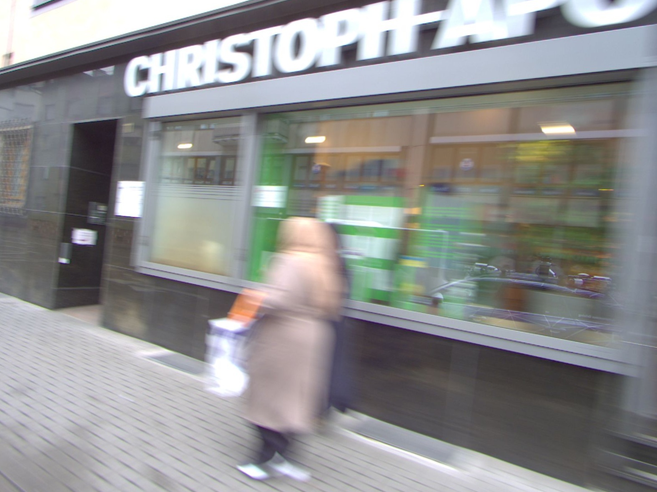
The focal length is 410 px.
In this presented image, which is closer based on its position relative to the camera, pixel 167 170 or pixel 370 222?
pixel 370 222

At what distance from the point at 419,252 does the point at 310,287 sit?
6.09 ft

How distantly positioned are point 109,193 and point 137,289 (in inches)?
98.6

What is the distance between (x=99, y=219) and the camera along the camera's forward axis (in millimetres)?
6829

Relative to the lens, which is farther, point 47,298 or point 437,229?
point 47,298

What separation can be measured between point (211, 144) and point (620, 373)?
6039 millimetres

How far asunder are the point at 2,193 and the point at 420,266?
7680mm

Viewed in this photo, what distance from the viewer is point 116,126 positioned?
5739 millimetres

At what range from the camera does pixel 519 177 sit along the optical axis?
11.4 feet

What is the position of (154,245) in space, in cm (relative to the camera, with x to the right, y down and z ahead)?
(-218, 0, 513)

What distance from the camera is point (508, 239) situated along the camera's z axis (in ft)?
12.3

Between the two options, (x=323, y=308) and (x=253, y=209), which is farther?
(x=253, y=209)

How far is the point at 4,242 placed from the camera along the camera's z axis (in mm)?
7234

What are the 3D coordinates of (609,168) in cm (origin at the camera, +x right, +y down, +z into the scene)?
(200, -53, 298)

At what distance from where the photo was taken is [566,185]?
323 centimetres

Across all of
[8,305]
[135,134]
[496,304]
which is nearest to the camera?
[496,304]

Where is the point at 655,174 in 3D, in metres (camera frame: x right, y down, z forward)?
(2.13, -0.45, 2.72)

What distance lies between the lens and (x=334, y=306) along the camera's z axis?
8.25 ft

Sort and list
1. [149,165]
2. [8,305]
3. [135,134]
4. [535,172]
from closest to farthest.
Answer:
[535,172]
[149,165]
[135,134]
[8,305]

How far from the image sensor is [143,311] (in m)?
5.19

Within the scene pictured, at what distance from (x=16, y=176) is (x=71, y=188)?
5.02 ft

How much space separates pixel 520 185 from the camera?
319cm

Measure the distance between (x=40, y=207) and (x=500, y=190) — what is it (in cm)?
684
